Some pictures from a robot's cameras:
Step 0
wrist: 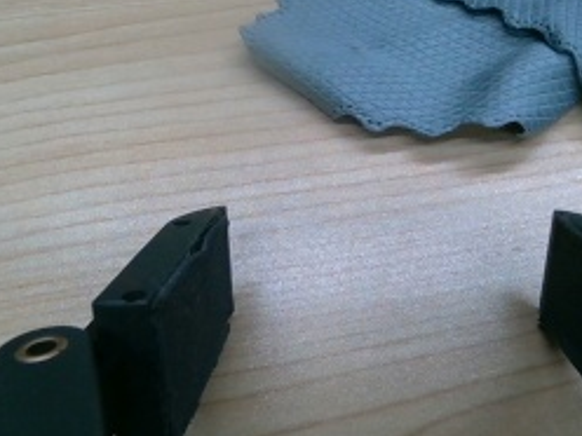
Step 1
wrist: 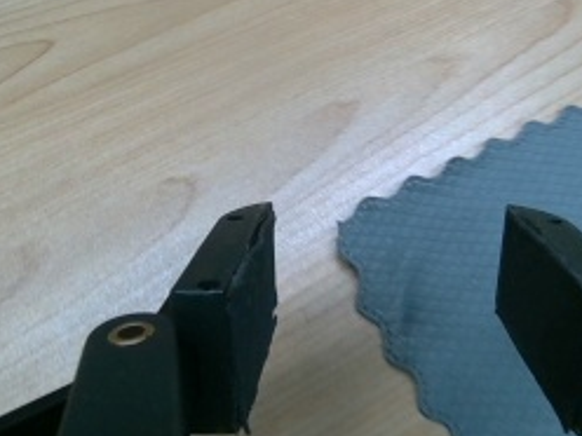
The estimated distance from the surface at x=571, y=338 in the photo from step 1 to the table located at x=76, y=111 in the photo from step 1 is 13.7 centimeters.
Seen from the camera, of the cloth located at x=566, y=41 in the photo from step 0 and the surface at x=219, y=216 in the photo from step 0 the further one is the cloth located at x=566, y=41 in the photo from step 0.
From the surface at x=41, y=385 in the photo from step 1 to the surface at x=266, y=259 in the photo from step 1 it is 6.7 centimeters.
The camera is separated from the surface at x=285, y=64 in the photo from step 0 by 13.4 centimeters.
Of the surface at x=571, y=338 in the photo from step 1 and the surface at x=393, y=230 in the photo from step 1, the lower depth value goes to the surface at x=571, y=338 in the photo from step 1.
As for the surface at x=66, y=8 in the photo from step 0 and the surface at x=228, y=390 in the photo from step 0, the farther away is the surface at x=66, y=8 in the photo from step 0.
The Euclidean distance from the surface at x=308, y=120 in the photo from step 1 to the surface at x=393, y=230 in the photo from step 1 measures 4.0 centimeters.
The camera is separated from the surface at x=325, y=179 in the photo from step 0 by 12.2 centimeters.
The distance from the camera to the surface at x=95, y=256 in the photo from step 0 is 11.7 centimeters.
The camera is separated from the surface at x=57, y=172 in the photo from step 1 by 14.2 centimeters.
